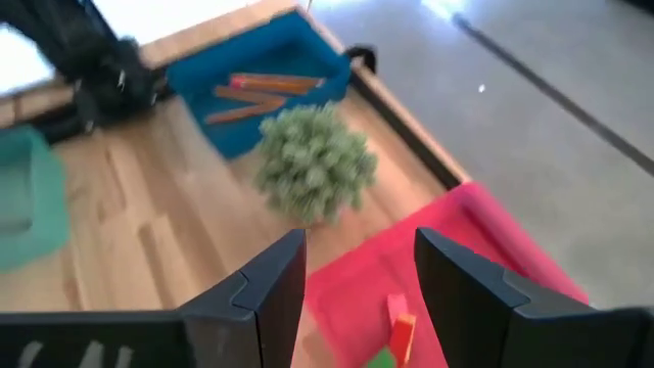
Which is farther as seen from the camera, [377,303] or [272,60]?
[272,60]

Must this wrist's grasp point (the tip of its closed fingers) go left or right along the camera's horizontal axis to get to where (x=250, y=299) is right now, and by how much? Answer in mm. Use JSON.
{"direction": "left", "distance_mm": 26}

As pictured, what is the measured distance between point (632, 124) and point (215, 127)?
1.973m

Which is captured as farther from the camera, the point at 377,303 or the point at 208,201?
the point at 208,201

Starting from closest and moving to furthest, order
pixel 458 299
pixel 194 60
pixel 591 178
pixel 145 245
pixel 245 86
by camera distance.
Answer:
pixel 458 299, pixel 145 245, pixel 194 60, pixel 245 86, pixel 591 178

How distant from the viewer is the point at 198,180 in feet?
1.656

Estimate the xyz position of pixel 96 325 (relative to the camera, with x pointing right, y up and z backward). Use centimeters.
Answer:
(-2.6, -1.5, -3.5)

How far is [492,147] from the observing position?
5.100 feet

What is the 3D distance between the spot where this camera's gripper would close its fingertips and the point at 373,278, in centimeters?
33.3

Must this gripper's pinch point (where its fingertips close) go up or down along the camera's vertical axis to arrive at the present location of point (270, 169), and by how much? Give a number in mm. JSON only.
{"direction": "up", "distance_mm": 37}

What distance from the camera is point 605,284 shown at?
1.244 m

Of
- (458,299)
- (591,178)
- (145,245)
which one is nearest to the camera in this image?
(458,299)

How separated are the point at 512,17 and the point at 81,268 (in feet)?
7.976

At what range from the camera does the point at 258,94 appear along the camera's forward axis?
584 millimetres

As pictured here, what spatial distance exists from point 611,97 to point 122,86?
2.142 metres

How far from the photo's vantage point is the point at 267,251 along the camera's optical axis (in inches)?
3.39

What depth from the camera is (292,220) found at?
1.533 ft

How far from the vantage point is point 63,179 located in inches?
20.02

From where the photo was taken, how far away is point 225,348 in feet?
0.149

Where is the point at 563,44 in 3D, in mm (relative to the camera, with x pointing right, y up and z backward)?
(1328, 815, -1902)

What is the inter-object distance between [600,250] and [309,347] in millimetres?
1426

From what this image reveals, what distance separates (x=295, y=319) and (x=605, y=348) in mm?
67

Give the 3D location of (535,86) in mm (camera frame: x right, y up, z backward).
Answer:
(1069, 523, -1742)

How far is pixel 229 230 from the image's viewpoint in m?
0.462

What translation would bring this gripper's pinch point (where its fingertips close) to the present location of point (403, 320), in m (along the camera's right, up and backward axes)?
(0.067, -0.133, -0.262)

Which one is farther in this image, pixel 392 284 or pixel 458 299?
pixel 392 284

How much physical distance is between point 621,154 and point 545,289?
1955 millimetres
